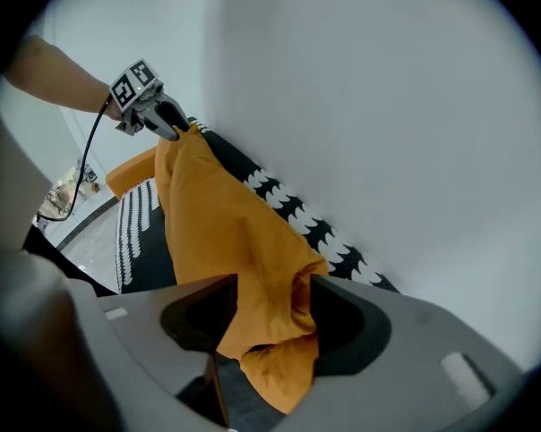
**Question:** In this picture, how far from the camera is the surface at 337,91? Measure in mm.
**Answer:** 101 mm

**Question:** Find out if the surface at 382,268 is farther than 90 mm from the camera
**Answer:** yes

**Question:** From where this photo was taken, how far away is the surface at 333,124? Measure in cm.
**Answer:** 12.5 cm

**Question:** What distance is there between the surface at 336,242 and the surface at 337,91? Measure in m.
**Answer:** 0.196 m

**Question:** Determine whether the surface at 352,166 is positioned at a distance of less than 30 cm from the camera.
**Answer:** yes

